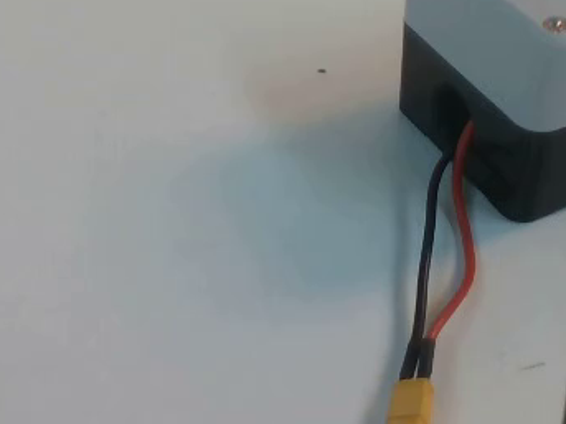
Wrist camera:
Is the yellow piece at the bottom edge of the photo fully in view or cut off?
Cut off by the edge
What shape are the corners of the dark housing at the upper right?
The housing has rounded corners.
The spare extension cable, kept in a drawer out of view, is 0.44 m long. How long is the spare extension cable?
The spare extension cable is 0.44 m long.
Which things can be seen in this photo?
A grey and black housing, a red wire, a black wire and a yellow connector are on a pale surface.
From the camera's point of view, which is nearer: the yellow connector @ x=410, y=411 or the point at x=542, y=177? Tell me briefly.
Closer: the yellow connector @ x=410, y=411
